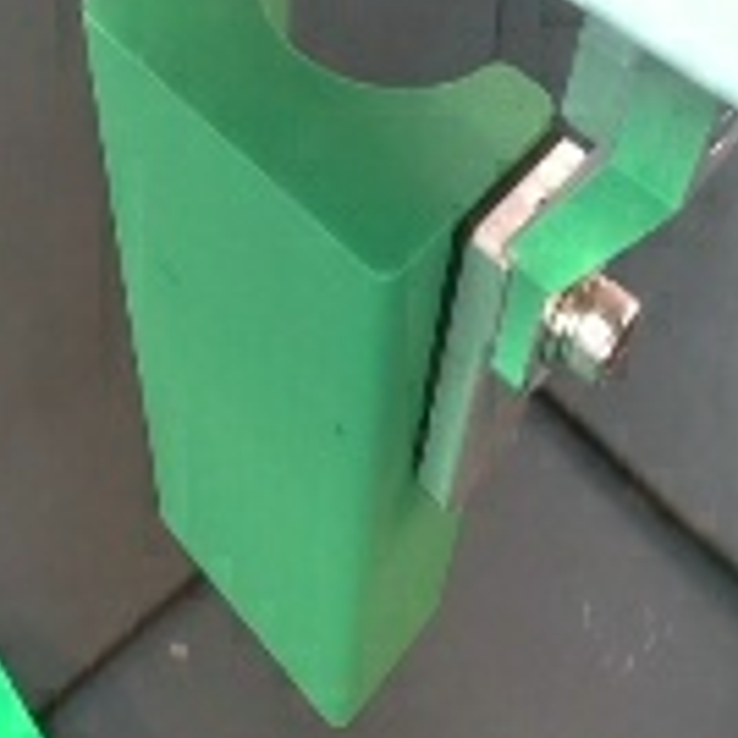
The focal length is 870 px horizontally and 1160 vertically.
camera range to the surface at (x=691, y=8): 2.9 inches
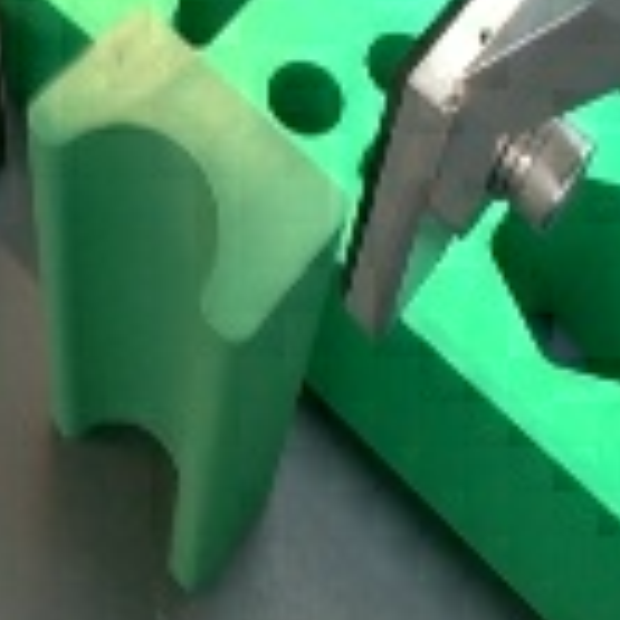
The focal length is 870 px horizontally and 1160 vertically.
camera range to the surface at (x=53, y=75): 10.6 inches
